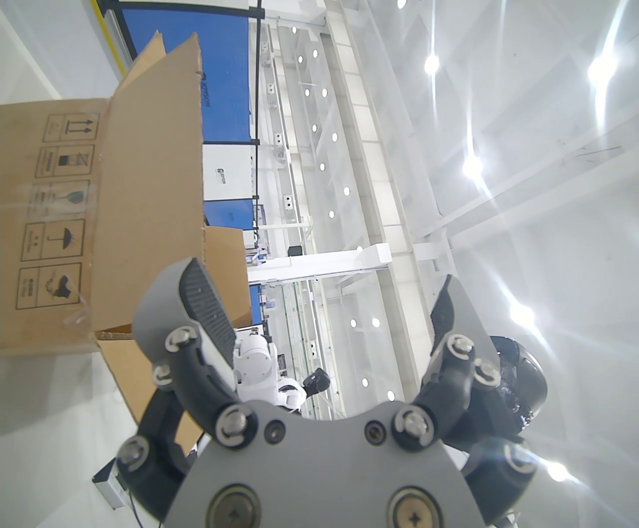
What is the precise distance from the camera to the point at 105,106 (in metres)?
0.210

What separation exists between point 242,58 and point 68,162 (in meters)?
2.520

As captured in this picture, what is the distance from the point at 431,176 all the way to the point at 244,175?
3.469 metres

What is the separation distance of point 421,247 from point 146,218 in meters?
5.142

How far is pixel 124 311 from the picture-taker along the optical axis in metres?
0.175

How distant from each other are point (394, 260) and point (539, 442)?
3.810 meters

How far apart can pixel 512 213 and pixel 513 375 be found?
4.098 meters

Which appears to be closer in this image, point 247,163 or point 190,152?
point 190,152

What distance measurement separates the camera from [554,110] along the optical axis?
113.22 inches

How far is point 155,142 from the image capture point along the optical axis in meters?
0.180

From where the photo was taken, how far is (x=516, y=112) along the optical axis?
330.1 cm

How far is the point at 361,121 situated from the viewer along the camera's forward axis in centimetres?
532.3

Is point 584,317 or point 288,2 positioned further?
point 288,2

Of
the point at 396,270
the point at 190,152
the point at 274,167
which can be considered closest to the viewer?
the point at 190,152

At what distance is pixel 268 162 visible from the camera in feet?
22.177

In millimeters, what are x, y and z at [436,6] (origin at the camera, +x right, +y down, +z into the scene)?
(1921, -4511, 3788)

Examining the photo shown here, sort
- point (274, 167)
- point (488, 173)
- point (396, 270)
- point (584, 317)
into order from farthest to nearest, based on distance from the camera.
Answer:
1. point (274, 167)
2. point (396, 270)
3. point (488, 173)
4. point (584, 317)

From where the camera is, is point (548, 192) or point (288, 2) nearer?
point (548, 192)

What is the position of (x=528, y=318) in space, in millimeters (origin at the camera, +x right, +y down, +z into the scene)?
(3094, 847, 3514)

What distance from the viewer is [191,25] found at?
169.7cm

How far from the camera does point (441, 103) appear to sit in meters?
4.152

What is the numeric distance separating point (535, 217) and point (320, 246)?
485.7cm

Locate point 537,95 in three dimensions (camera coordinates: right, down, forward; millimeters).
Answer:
(2922, -2335, 3019)
